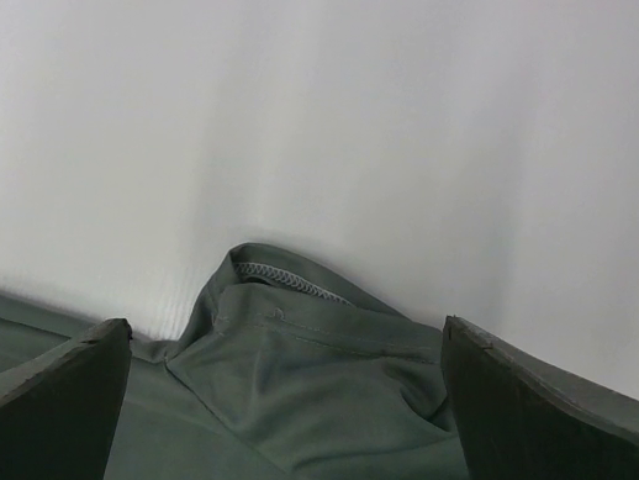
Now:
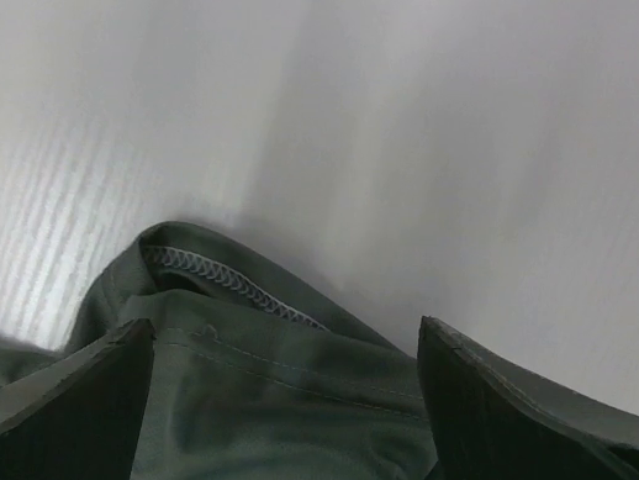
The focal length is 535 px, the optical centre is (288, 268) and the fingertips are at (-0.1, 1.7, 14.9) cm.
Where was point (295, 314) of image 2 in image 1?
[337, 297]
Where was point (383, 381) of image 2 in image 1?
[400, 340]
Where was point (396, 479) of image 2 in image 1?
[417, 407]
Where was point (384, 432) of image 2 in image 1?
[406, 375]
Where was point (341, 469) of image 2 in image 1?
[373, 408]
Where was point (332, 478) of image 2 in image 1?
[367, 415]
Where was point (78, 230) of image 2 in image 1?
[189, 254]
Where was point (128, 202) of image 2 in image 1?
[221, 232]
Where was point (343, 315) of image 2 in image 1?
[370, 298]
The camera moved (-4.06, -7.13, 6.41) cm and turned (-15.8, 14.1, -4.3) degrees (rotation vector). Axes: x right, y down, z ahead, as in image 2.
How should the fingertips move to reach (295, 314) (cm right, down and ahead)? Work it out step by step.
Same point in image 1: (337, 297)
Lens distortion: small
Without the rotation = (337, 297) rotated by (15.8, -14.1, 4.3) degrees = (207, 145)
Disparity in y = 145 - 314 = -169 px
Pixels from centre = 145 - 268 = -123 px
Depth = (focal length × move down - pixels from centre × move ahead) / disparity = (535 × (-7.13) - (-123) × 6.41) / (-169) = (-3814.55 - (-788.43)) / (-169) = -3026.12 / (-169) = 17.9 cm
Right of the camera = (x - centre x) × depth / focal length = (295 - 288) × 17.9 / 535 = 0.2 cm
Down from the camera = (y - centre y) × depth / focal length = (314 - 268) × 17.9 / 535 = 1.5 cm
From the fingertips = (right, down, depth) - fingertips = (0.2, 1.5, 17.9) - (-0.1, 1.7, 14.9) = (0.3, -0.2, 3.0) cm
Would the fingertips close on that exact spot? no
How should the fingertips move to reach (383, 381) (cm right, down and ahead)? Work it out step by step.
Same point in image 1: (400, 340)
Lens distortion: small
Without the rotation = (400, 340) rotated by (15.8, -14.1, 4.3) degrees = (266, 194)
Disparity in y = 194 - 381 = -187 px
Pixels from centre = 194 - 268 = -74 px
Depth = (focal length × move down - pixels from centre × move ahead) / disparity = (535 × (-7.13) - (-74) × 6.41) / (-187) = (-3814.55 - (-474.34)) / (-187) = -3340.21 / (-187) = 17.9 cm
Right of the camera = (x - centre x) × depth / focal length = (383 - 288) × 17.9 / 535 = 3.2 cm
Down from the camera = (y - centre y) × depth / focal length = (381 - 268) × 17.9 / 535 = 3.8 cm
From the fingertips = (right, down, depth) - fingertips = (3.2, 3.8, 17.9) - (-0.1, 1.7, 14.9) = (3.3, 2.1, 3.0) cm
Would the fingertips close on that exact spot? no
